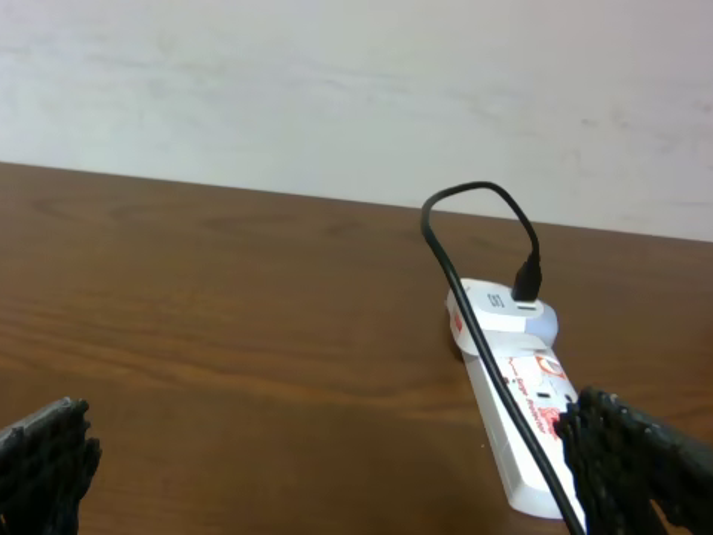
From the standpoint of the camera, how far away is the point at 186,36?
0.513 m

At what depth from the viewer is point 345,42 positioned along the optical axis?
52.3cm

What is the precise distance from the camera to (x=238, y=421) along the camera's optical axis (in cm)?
29.7

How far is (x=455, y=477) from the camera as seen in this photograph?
0.952ft

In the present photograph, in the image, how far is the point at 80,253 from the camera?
0.428 m

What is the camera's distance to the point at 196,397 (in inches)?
12.13

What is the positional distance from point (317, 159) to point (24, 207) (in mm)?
332

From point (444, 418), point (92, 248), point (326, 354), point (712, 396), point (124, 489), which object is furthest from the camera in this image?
point (92, 248)

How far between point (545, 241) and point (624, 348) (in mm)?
189

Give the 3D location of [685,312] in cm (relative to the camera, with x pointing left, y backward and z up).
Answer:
(-31.8, -49.3, -4.4)

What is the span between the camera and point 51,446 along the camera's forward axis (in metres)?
0.077

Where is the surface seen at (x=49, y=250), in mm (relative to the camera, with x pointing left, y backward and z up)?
(287, -426, 16)

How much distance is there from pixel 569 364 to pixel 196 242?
1.153ft

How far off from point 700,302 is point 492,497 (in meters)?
0.367

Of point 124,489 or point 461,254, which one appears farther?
point 461,254

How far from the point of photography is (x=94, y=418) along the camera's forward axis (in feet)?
0.921

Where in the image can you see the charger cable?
(453, 268)

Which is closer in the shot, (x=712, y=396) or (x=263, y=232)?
(x=712, y=396)
